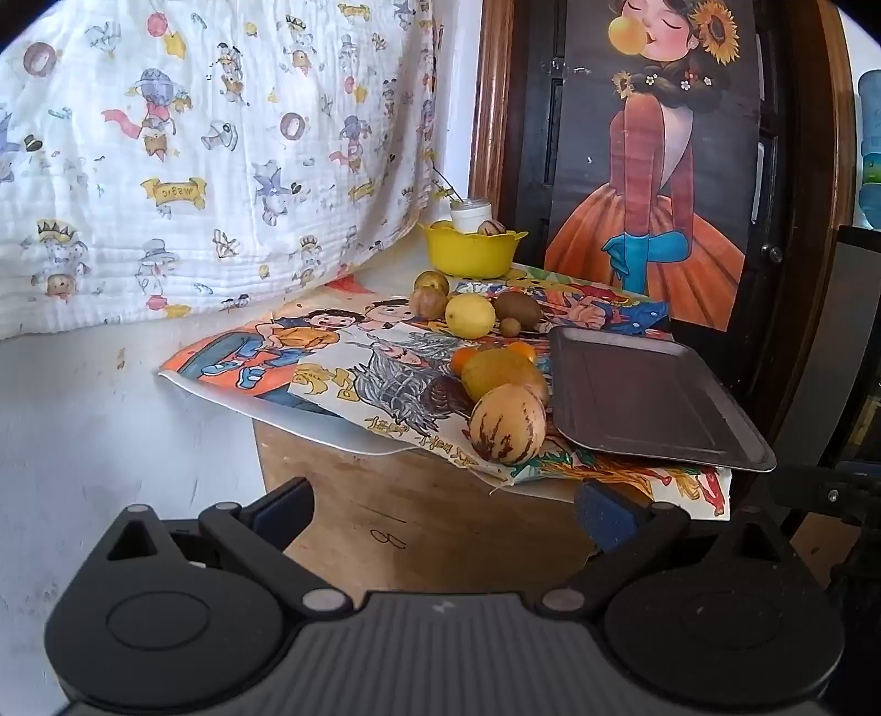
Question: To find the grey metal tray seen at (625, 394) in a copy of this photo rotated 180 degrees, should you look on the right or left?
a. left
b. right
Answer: a

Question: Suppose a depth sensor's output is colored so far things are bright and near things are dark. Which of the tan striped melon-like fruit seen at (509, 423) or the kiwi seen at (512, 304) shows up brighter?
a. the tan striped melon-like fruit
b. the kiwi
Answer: b

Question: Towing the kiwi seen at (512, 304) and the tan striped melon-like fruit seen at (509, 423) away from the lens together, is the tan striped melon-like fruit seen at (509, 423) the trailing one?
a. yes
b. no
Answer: a

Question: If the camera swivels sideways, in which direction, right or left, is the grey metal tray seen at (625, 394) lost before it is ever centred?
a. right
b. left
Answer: b

